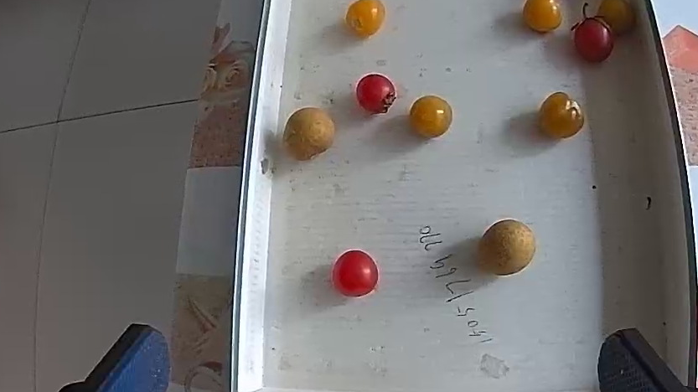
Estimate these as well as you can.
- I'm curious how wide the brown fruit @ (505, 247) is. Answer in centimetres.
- Roughly 2.6 cm.
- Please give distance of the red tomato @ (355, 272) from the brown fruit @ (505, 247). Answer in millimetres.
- Best guess: 69 mm.
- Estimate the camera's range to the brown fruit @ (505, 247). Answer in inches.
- About 8.7 in from the camera.
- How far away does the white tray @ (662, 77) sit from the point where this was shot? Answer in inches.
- Roughly 8.9 in from the viewpoint.
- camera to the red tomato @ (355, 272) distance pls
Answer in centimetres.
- The camera is 23.4 cm from the red tomato @ (355, 272).
